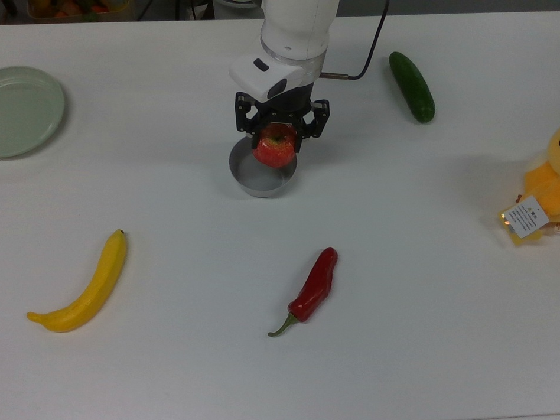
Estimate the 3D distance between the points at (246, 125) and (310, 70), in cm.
17.0
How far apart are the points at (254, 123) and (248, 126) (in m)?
0.011
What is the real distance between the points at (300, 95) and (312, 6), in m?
0.150
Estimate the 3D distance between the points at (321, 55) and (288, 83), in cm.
5.4
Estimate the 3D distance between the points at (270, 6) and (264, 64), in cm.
7.2
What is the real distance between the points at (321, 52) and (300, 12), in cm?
7.7
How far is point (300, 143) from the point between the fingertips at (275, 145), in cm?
4.6
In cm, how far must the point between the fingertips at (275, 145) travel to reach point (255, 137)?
4.7
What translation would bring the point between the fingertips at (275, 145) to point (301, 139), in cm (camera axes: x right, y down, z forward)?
4.2, -0.6, -3.0
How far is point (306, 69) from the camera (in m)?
0.668
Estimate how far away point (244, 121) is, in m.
0.793
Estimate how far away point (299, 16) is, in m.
0.596
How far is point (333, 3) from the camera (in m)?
0.601
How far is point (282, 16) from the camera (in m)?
0.604
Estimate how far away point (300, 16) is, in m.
0.596
